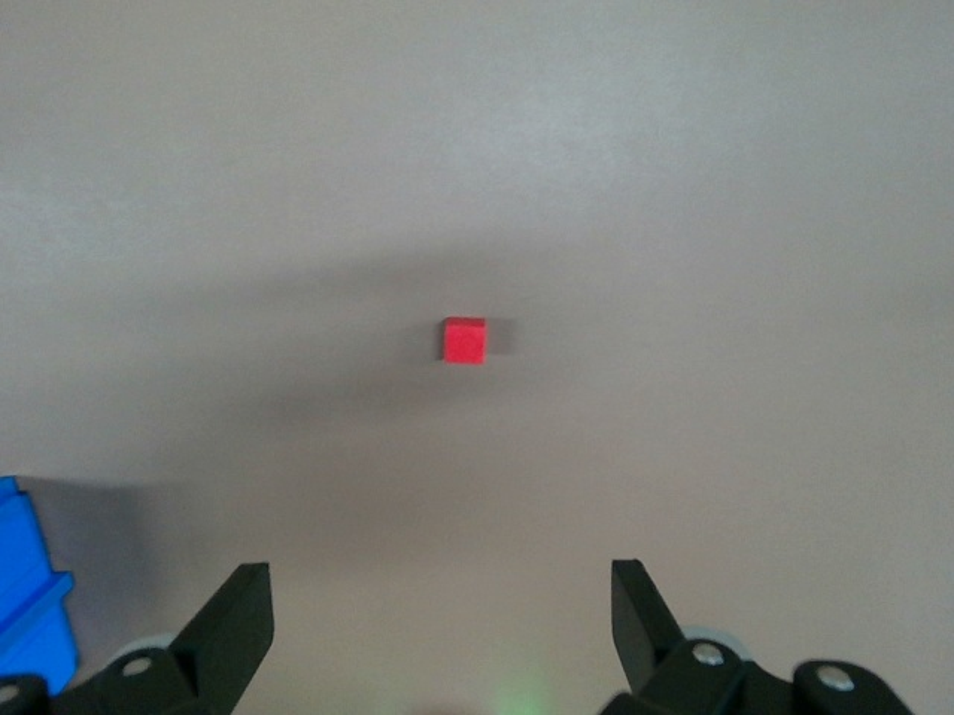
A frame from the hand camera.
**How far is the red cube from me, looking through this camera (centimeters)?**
51.1

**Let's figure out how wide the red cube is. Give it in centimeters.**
3.6

